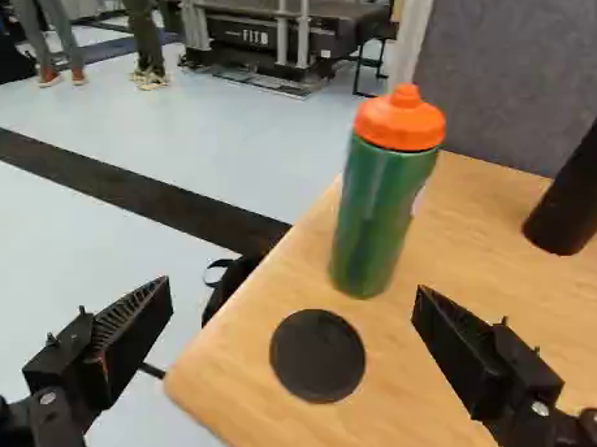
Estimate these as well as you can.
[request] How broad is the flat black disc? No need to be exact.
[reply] 9 centimeters
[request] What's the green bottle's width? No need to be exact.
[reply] 6 centimeters
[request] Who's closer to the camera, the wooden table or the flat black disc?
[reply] The flat black disc
